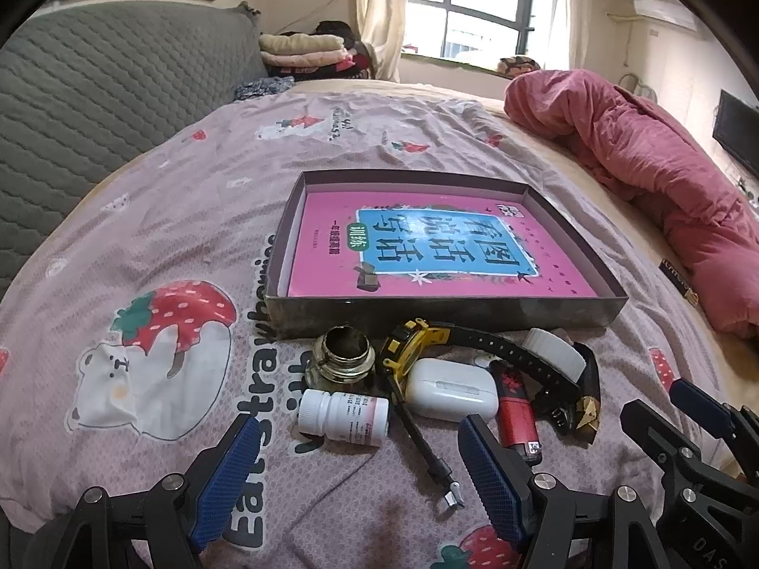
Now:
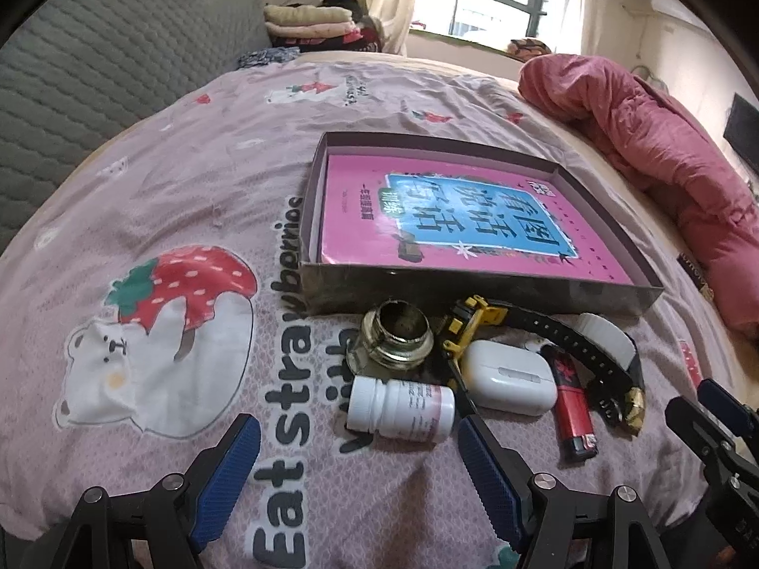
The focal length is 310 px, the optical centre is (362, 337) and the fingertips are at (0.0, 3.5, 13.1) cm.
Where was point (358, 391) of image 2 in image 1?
[306, 401]
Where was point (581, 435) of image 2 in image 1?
[524, 443]
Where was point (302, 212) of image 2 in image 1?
[271, 252]
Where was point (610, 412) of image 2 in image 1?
[561, 421]
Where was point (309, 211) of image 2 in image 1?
[280, 249]
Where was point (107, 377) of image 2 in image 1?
[112, 389]
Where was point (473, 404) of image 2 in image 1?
[409, 413]
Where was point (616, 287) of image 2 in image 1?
[577, 301]
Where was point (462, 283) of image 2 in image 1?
[411, 308]
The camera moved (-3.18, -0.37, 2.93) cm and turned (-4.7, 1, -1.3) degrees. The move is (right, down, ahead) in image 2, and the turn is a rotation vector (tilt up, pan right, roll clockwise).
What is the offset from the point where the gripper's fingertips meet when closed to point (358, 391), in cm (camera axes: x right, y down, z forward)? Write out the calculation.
In image 1: (306, 401)
Lens distortion: small
Without the rotation = (306, 401) rotated by (4.7, -1, 1.3) degrees = (300, 374)
Shift in x = 300 − 358 = -58 px
Pixels from centre = 300 − 362 = -62 px
Depth = (focal length × move right − pixels from centre × move ahead) ÷ shift = (310 × (-3.18) − (-62) × 2.93) ÷ (-58) = (-985.8 − (-181.66)) ÷ (-58) = -804.14 ÷ (-58) = 13.9 cm
Right of the camera = (x − centre x) × depth ÷ focal length = (358 − 362) × 13.9 ÷ 310 = -0.2 cm
Down from the camera = (y − centre y) × depth ÷ focal length = (391 − 337) × 13.9 ÷ 310 = 2.4 cm
From the fingertips = (right, down, depth) − fingertips = (-0.2, 2.4, 13.9) − (0.0, 3.5, 13.1) = (-0.2, -1.1, 0.8) cm
Would the fingertips close on that exact spot? maybe
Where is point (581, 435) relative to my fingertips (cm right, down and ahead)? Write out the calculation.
In image 1: (524, 443)
Lens distortion: too large to triangulate
Depth ≈ 13.6 cm
Right of the camera ≈ 12.4 cm
Down from the camera ≈ 5.6 cm
From the fingertips = (right, down, depth) − fingertips = (12.4, 5.6, 13.6) − (0.0, 3.5, 13.1) = (12.4, 2.1, 0.5) cm
Would the fingertips close on that exact spot? no
